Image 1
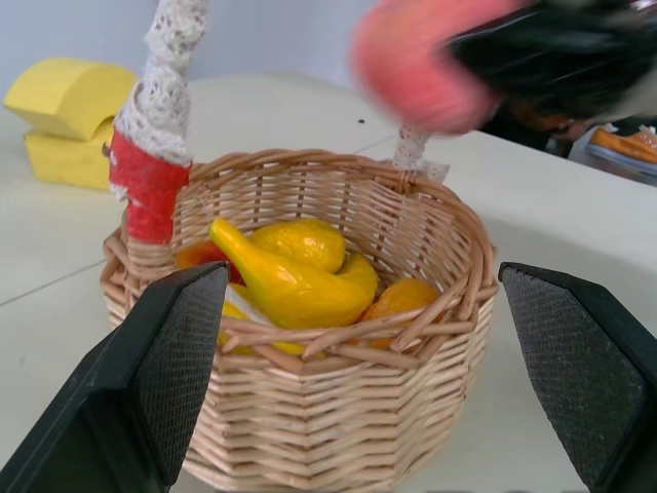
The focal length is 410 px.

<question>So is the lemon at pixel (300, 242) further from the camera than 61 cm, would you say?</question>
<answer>no</answer>
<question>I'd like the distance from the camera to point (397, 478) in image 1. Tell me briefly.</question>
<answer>The camera is 18.3 cm from point (397, 478) in image 1.</answer>
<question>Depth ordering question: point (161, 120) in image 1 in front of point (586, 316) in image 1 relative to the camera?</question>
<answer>no</answer>
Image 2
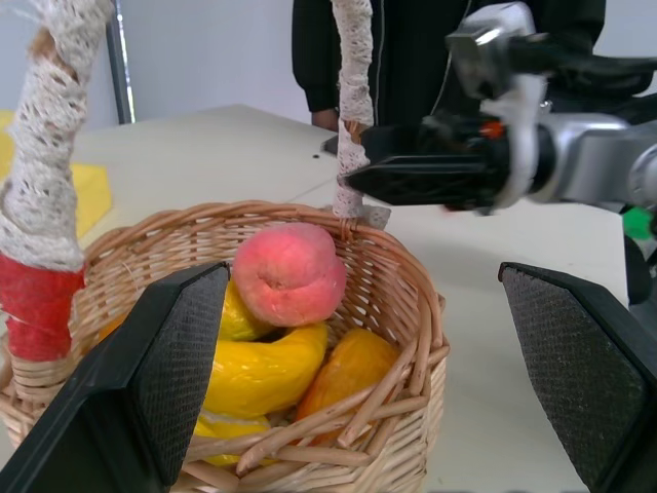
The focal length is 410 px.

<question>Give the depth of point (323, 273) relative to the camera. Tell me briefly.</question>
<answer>23.2 cm.</answer>
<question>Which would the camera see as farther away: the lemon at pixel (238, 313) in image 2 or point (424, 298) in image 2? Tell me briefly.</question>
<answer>The lemon at pixel (238, 313) in image 2 is further away.</answer>
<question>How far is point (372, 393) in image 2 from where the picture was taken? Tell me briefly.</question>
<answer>Its depth is about 13.7 cm.</answer>
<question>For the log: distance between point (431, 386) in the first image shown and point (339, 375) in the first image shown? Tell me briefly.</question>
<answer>They're about 4.9 cm apart.</answer>
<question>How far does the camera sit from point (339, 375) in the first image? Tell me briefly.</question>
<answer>Around 14.4 cm.</answer>
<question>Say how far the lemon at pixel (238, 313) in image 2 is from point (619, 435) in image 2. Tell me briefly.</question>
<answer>They're about 20.0 cm apart.</answer>
